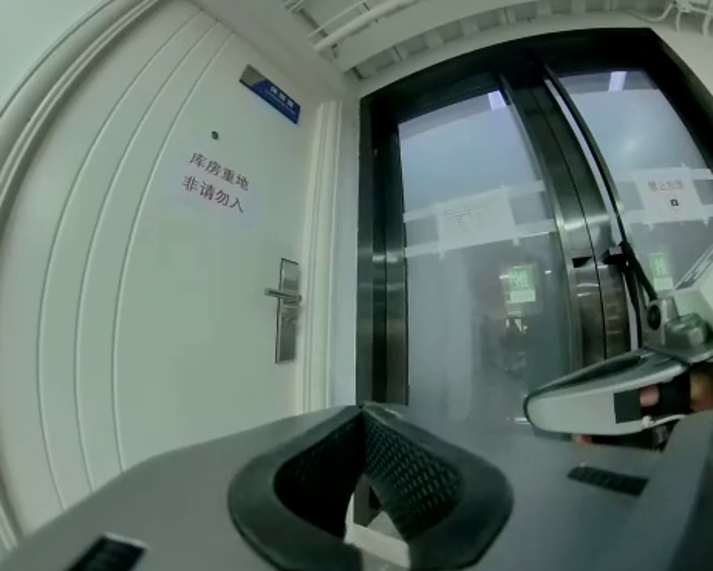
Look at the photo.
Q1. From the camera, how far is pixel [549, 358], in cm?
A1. The camera is 66.4 centimetres from pixel [549, 358].

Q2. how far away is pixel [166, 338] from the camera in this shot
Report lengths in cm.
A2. Maybe 43.5 centimetres.

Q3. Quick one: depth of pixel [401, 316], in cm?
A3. 101.8 centimetres or so.

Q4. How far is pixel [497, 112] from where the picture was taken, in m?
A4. Estimated at 0.898 metres.

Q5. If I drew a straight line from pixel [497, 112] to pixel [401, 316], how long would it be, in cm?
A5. Just about 111.9 centimetres.

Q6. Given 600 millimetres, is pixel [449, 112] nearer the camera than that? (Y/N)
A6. N

